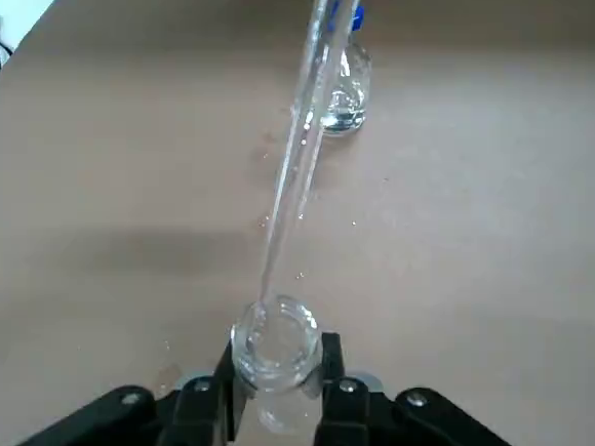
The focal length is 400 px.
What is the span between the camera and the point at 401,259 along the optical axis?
30.5 centimetres

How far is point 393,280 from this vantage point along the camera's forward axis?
11.64 inches

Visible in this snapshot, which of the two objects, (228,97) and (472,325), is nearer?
(472,325)

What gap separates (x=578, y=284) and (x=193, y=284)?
0.286 m

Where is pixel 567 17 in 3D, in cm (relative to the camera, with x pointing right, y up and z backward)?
(33.4, 25.4, -47.9)

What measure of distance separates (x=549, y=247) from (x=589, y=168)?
102mm

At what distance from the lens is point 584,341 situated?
10.28 inches

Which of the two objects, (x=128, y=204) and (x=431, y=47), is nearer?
(x=128, y=204)

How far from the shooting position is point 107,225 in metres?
0.341

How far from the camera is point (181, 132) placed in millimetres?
401

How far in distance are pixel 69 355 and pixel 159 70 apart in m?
0.327

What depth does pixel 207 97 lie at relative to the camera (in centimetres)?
43.0

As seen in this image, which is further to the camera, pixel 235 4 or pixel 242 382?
pixel 235 4

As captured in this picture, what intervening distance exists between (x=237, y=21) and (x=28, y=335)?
42.8 centimetres

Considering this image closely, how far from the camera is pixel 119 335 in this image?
0.934ft

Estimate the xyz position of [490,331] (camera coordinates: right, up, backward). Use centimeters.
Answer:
(13.3, -7.5, -26.9)

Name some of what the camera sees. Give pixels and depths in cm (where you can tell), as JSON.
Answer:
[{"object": "sample vial", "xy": [276, 356], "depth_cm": 13.4}, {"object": "thin glass dropper", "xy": [299, 148]}]

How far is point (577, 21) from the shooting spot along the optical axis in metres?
0.474
